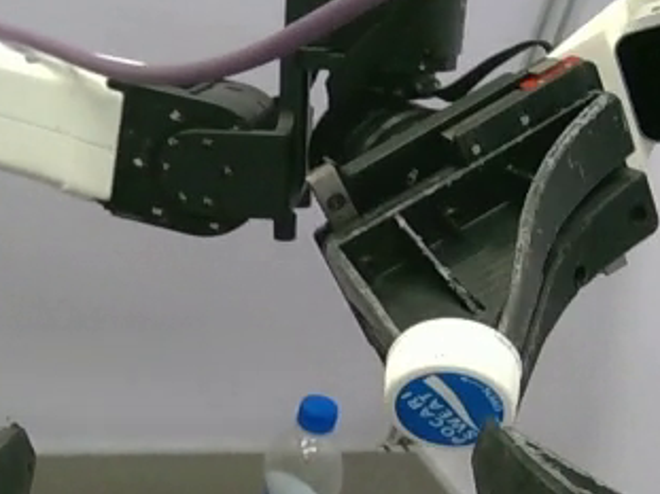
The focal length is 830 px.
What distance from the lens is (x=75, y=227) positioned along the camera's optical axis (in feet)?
2.747

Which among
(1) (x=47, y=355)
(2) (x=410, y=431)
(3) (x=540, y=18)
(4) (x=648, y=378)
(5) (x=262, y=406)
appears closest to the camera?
(2) (x=410, y=431)

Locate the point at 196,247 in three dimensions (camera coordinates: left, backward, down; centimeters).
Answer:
(14.6, -90.1, 0.1)

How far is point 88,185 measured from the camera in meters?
0.347

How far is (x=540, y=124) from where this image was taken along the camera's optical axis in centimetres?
26.3

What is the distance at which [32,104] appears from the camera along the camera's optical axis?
1.132 ft

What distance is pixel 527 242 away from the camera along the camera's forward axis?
0.230m

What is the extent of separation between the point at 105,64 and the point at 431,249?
0.152m

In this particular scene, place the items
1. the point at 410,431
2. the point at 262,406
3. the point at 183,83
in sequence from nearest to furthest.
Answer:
1. the point at 410,431
2. the point at 183,83
3. the point at 262,406

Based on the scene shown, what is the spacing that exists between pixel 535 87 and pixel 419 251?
0.204 feet

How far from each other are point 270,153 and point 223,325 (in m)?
0.645

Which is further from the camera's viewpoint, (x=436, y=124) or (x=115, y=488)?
(x=115, y=488)

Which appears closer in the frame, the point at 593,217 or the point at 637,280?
the point at 593,217

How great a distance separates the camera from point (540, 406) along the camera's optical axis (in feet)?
3.041

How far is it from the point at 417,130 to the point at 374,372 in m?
0.831

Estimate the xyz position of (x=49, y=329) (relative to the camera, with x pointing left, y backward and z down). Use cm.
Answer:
(30.0, -86.8, 8.8)

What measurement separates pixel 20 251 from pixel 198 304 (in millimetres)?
206

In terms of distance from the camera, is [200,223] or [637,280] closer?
[200,223]

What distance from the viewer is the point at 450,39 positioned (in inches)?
13.12

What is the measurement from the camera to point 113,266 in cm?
86.9

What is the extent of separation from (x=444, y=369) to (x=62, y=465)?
2.445 feet

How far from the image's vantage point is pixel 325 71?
0.325 metres

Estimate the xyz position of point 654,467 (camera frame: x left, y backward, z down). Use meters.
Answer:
(-0.305, -0.784, 0.208)
